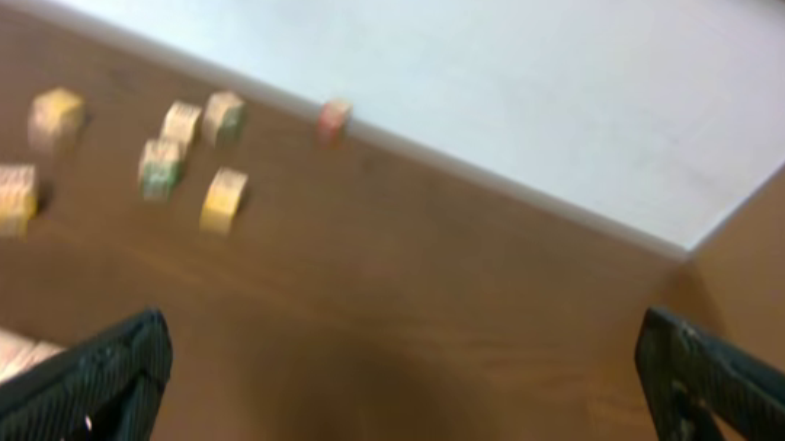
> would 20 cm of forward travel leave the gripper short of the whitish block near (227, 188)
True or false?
True
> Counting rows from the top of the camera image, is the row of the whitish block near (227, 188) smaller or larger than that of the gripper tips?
The row number is smaller for the whitish block near (227, 188).
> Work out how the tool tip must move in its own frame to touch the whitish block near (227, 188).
Move 16.9 cm left, 13.3 cm down and 34.7 cm forward.
